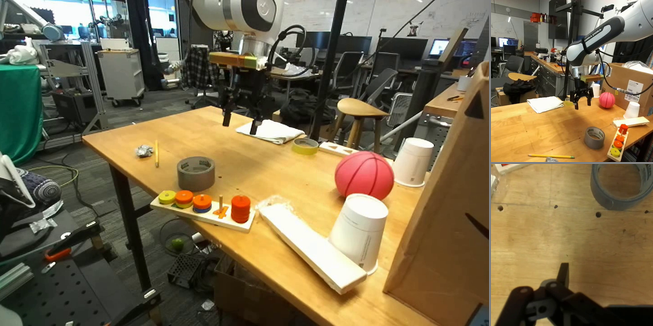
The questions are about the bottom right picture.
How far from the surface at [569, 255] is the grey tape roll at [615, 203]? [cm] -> Approximately 10.8 cm.
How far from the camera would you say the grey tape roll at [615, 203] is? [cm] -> Approximately 23.7 cm.
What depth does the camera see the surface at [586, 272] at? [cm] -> Approximately 26.6 cm.
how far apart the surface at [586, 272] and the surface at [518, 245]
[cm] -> Approximately 11.8 cm.
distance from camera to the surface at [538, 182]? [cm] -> Approximately 27.2 cm.
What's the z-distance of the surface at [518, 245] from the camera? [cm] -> Approximately 27.4 cm.
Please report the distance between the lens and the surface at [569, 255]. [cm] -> Approximately 26.8 cm.
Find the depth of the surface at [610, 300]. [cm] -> Approximately 26.3 cm.
